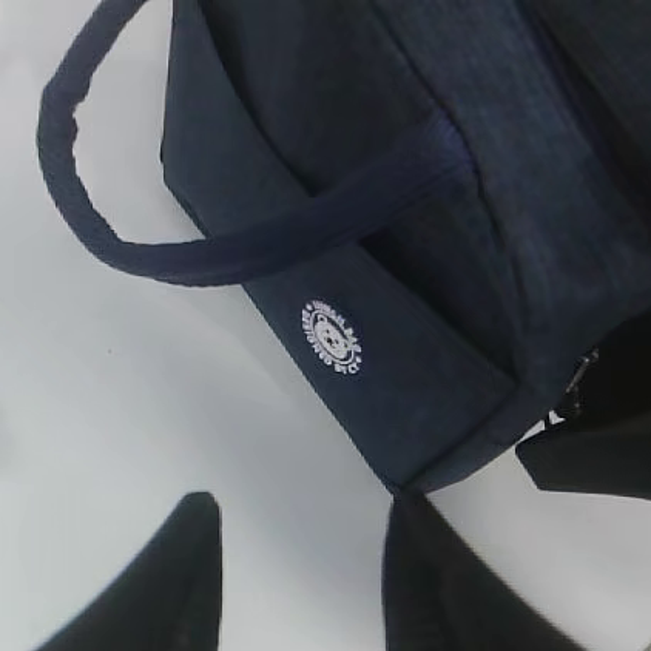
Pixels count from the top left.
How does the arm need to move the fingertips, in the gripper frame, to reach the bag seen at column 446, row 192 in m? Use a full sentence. The hand-frame displacement from the fingertips to the bag seen at column 446, row 192 is 0.029 meters to the right, 0.049 meters up and 0.058 meters forward.
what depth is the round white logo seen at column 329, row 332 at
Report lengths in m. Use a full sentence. Measured from the camera, the round white logo seen at column 329, row 332 is 0.250 meters away.
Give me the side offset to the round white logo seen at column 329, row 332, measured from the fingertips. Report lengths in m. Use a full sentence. The lateral move that lines the hand up with the round white logo seen at column 329, row 332 is 0.009 meters to the right.
